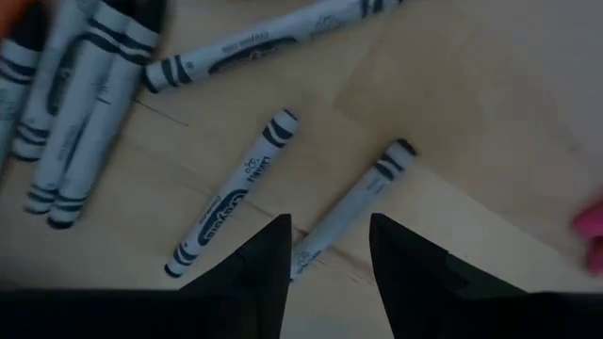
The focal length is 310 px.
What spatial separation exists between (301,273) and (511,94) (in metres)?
0.098

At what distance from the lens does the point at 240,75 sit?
9.6cm

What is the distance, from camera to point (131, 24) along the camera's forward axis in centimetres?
8.6

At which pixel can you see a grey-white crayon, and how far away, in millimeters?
(356, 209), 112 millimeters

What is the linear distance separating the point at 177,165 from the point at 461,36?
3.97 inches

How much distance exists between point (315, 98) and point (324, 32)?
0.065 feet

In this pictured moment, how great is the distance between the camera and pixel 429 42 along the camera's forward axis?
9.2 cm

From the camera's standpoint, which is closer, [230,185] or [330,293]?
[230,185]

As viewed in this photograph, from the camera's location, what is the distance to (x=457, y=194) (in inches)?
4.37

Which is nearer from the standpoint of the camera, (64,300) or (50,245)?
(64,300)

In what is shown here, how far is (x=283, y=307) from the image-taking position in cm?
8.3

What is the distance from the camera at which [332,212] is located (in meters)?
0.114

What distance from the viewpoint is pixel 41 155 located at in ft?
0.331

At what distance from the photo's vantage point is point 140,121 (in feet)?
0.334

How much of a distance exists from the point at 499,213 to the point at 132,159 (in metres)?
0.135

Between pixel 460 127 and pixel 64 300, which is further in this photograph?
pixel 460 127

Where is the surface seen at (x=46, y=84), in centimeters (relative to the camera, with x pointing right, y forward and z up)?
(-7.9, 9.3, 2.6)

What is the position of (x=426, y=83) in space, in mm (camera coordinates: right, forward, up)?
(38, 96, 28)
